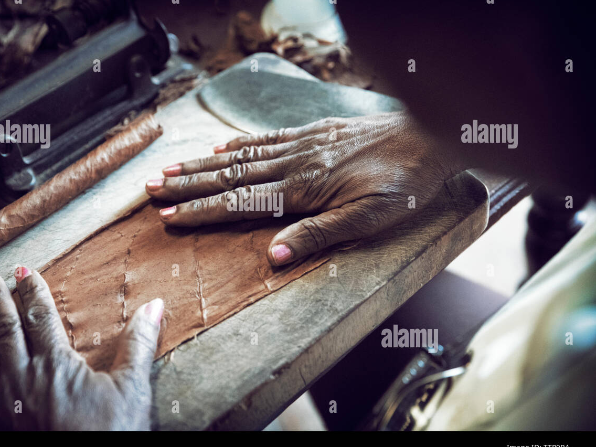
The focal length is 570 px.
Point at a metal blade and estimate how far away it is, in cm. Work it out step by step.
Position in the image: (286, 101)
Edge pixels: (198, 95), (400, 103)
Apparent span = sqrt((400 - 198)^2 + (103 - 95)^2) = 202 px
Real span: about 13.8 cm
Distance from the camera = focal length * real span / apparent span = 570 * 13.8 / 202 = 38.9 cm
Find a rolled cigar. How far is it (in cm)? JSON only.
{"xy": [53, 192], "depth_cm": 32.8}
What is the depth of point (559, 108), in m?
0.185
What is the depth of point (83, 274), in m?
0.298
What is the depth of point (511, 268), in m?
0.484
